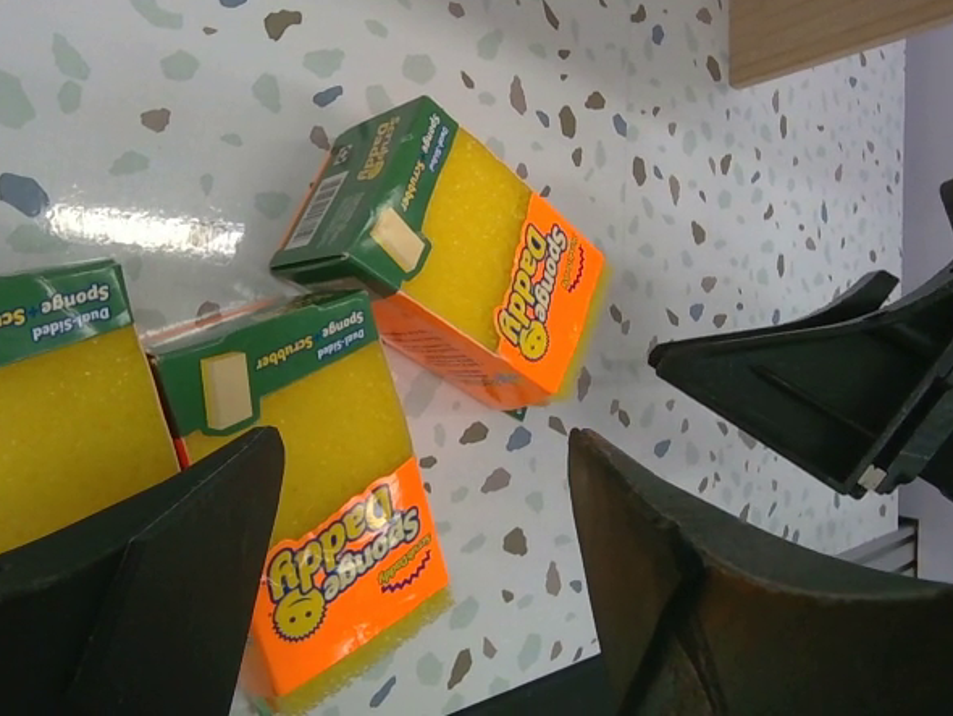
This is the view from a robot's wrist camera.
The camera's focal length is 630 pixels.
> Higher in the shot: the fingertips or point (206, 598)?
The fingertips are higher in the shot.
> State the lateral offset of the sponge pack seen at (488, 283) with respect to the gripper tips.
Estimate: 21 millimetres to the right.
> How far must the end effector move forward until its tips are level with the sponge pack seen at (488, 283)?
Still 97 millimetres.
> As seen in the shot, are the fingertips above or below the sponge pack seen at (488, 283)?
In the shot, the fingertips are below the sponge pack seen at (488, 283).
